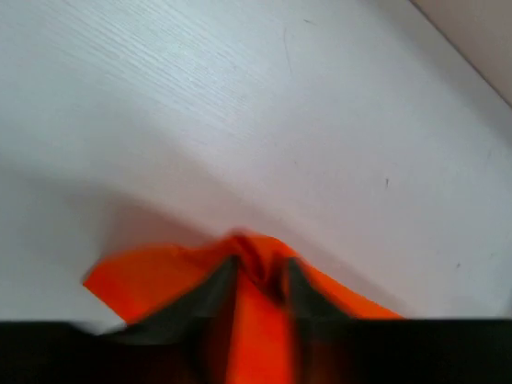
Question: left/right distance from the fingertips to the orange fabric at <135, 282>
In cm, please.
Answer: Just about 11.6 centimeters to the left.

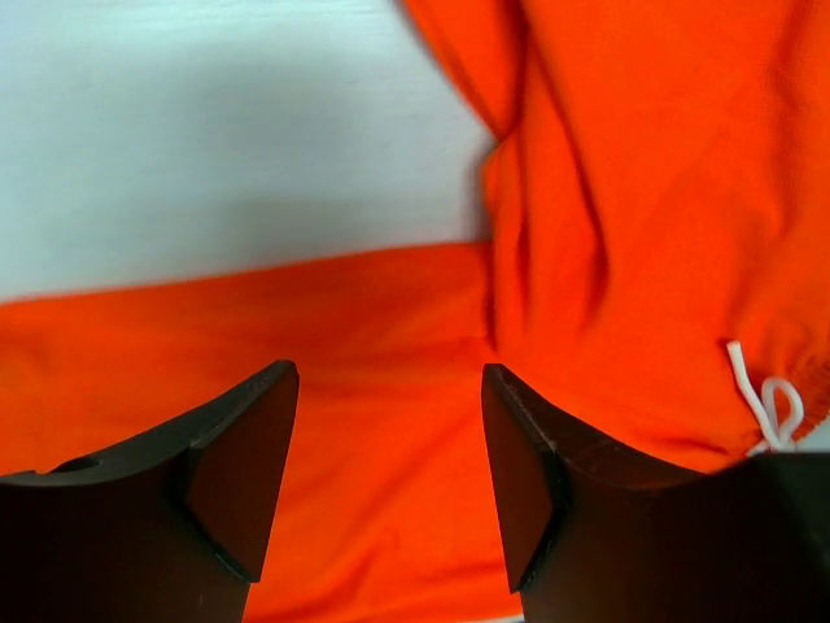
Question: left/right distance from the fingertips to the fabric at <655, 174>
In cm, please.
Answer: Just about 11.2 centimeters to the right.

